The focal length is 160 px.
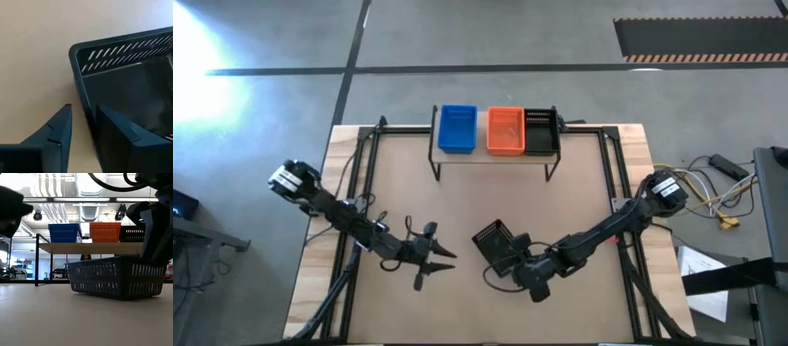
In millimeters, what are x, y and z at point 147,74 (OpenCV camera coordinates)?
(67, -14, 181)

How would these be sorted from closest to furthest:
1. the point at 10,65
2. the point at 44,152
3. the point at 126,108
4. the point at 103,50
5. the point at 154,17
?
the point at 44,152, the point at 103,50, the point at 10,65, the point at 126,108, the point at 154,17

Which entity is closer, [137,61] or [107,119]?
[107,119]

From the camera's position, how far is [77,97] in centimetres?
15.5

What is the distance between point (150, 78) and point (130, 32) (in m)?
0.059

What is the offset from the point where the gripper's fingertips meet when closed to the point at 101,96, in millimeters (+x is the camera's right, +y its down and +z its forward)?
(13, -9, 48)

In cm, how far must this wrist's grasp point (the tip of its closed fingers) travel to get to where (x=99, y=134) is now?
1.8

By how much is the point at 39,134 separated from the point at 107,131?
38 millimetres

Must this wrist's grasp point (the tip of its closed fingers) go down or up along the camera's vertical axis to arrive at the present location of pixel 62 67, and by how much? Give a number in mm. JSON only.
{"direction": "up", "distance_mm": 37}

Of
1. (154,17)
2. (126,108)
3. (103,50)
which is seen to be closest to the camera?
(103,50)

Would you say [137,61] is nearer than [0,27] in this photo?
No

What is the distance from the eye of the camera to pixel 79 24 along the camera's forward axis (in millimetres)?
171

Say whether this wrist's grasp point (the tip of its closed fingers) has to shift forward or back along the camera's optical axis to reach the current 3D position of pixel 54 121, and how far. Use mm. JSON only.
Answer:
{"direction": "back", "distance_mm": 34}

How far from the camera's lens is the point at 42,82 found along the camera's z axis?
0.146 m

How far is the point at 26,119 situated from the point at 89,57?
3.09 inches

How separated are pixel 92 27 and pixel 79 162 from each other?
140 mm

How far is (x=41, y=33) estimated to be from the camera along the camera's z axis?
154mm

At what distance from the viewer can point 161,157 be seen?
0.150 ft

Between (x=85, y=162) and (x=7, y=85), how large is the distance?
0.101 m

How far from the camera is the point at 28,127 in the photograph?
0.443 feet

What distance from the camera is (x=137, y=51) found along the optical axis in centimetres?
14.0

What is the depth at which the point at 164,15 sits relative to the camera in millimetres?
213

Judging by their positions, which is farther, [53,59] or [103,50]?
[53,59]

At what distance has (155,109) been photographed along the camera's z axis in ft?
0.585

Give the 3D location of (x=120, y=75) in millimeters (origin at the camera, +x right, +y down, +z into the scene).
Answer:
(35, -12, 169)

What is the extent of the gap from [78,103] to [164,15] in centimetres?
16.7

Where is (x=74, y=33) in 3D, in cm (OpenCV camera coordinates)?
(-1.3, -5.7, 16.7)
